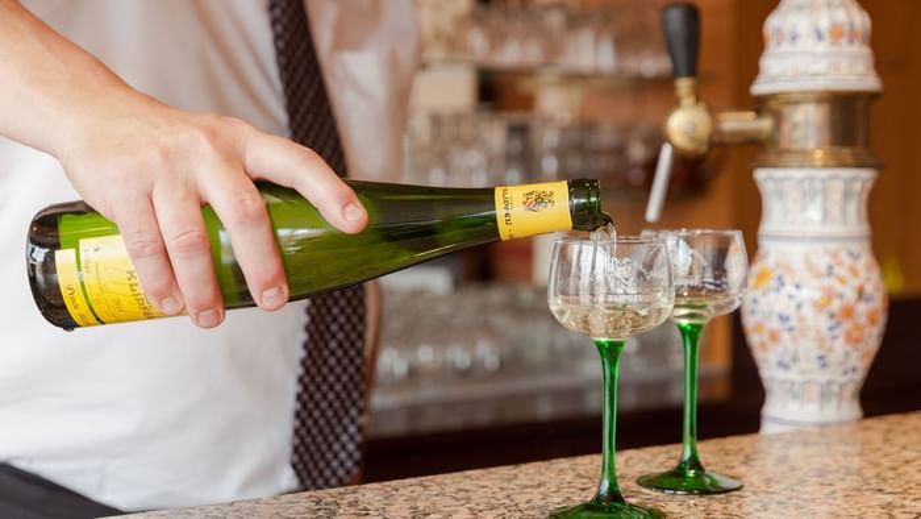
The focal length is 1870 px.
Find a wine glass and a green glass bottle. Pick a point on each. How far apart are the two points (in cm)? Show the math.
Wine glass: at (692, 311), depth ≈ 118.0 cm
Green glass bottle: at (303, 240), depth ≈ 116.1 cm
Gap across the image ≈ 24.8 cm
Depth gap = 118.0 - 116.1 = 1.9 cm
Distance = sqrt(gap across the image^2 + depth gap^2) = sqrt(24.8^2 + 1.9^2) = 24.9 cm
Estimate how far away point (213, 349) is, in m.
1.392
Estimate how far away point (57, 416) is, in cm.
134.0
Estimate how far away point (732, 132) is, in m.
1.398
